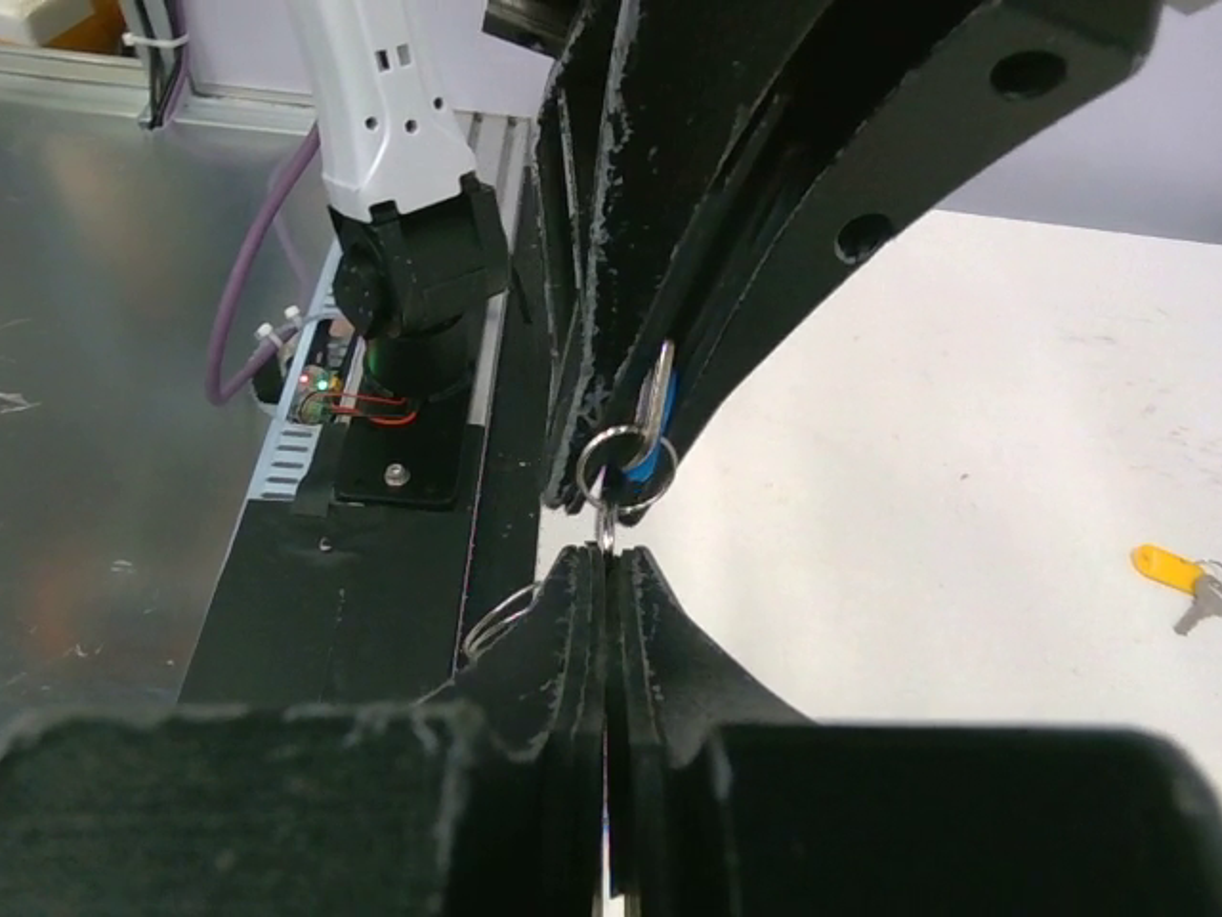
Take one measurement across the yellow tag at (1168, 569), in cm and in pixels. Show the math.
Physical span ≈ 3.9 cm
Edge pixels: (1133, 553), (1193, 580)
Apparent span = √((1193 − 1133)² + (580 − 553)²) = 66 px
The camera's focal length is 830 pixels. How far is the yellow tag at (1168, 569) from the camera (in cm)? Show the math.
Distance = focal length × physical span ÷ apparent span = 830 × 3.9 ÷ 66 = 49.0 cm
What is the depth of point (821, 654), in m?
0.450
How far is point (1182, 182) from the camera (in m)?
0.746
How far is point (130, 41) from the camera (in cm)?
65.6
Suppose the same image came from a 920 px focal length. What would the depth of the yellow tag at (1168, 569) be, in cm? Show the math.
Distance = focal length × physical span ÷ apparent span = 920 × 3.9 ÷ 66 = 54.4 cm
